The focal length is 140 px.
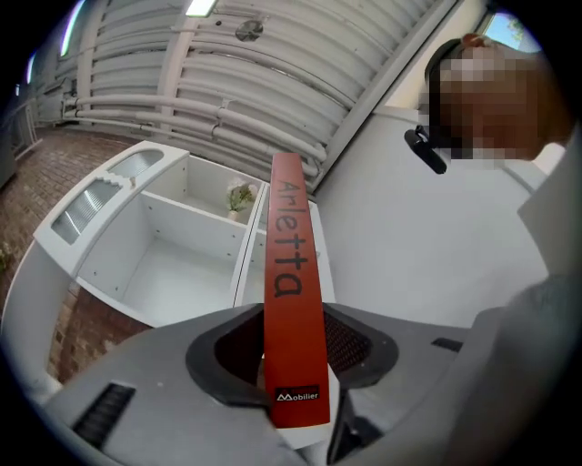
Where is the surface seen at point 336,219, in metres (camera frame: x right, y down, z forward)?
(0.362, -0.107, 1.095)

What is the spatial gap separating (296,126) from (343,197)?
3.025ft

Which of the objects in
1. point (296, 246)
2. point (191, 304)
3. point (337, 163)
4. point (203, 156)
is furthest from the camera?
point (337, 163)

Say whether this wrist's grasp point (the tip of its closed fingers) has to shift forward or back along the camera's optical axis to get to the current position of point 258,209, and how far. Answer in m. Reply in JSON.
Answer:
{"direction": "forward", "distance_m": 0.401}

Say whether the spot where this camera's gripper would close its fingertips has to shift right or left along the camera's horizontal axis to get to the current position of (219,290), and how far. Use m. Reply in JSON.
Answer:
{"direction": "left", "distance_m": 0.288}

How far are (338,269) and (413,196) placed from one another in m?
0.619

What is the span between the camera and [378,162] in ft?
2.646

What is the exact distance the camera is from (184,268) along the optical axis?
1.487ft

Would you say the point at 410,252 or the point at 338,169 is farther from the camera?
the point at 338,169

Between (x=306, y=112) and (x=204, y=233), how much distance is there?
1.499 meters

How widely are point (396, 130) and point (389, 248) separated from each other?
0.834 metres

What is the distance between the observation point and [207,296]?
43.9 centimetres

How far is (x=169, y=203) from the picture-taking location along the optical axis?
0.345m

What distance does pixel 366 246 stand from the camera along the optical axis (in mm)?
741

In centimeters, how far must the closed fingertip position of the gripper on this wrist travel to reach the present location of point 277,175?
11.8

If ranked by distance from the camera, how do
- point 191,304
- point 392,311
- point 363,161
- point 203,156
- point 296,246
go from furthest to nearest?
point 203,156 → point 363,161 → point 392,311 → point 191,304 → point 296,246

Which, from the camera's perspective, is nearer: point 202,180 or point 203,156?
point 202,180

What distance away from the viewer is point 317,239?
597mm

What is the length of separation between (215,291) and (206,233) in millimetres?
226

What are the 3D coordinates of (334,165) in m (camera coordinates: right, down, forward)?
(0.474, -0.760, 1.415)

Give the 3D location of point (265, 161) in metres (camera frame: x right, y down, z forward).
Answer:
(-0.253, -0.671, 1.195)

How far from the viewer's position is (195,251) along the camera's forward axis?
0.513m

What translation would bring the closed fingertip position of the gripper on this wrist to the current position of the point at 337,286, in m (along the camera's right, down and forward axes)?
(0.290, 0.294, 0.723)

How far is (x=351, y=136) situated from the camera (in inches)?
44.14

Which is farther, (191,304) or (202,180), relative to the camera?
(202,180)

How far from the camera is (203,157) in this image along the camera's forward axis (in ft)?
3.628

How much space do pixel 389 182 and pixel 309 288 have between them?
894 mm
